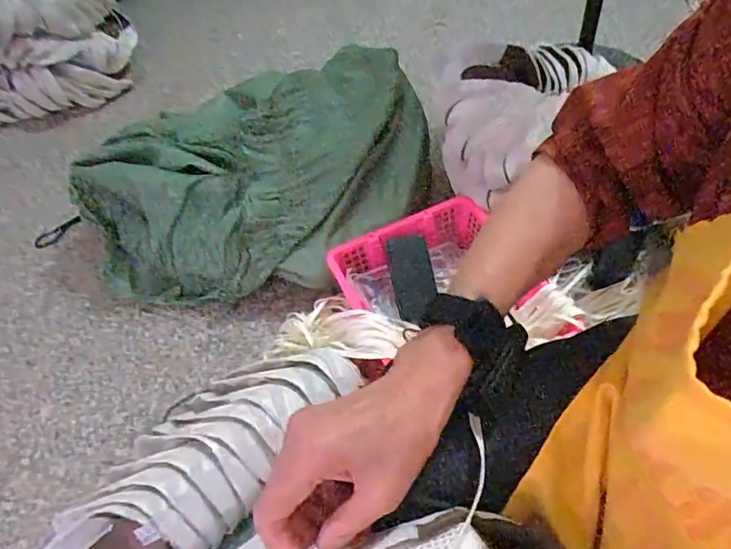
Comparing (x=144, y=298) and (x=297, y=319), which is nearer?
(x=297, y=319)

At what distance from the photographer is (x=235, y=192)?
0.94m

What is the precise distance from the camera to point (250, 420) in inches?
28.72

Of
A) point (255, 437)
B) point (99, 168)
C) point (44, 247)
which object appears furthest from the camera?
point (44, 247)

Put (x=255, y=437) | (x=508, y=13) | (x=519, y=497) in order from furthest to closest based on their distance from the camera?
(x=508, y=13), (x=255, y=437), (x=519, y=497)

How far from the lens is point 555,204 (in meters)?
0.36

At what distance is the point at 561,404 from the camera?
0.36m

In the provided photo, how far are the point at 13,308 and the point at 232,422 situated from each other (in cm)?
67.3

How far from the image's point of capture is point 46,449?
907mm

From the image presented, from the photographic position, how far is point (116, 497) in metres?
0.69

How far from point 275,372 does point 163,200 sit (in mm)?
441

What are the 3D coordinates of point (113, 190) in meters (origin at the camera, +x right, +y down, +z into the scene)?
(-0.498, -0.167, 1.066)

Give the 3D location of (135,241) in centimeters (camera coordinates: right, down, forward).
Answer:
(-46.1, -6.6, 107.6)

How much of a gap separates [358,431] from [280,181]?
0.70m

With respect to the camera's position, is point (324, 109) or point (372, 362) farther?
point (324, 109)

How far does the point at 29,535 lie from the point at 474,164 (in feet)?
3.05

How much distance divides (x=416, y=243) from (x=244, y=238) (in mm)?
313

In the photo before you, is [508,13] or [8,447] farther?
[508,13]

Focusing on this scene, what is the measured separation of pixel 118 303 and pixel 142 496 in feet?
1.68

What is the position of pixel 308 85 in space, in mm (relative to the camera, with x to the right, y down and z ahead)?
(-99, -335, 916)

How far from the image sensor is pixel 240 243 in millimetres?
930

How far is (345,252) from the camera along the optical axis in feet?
3.06

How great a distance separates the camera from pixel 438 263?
97.2cm
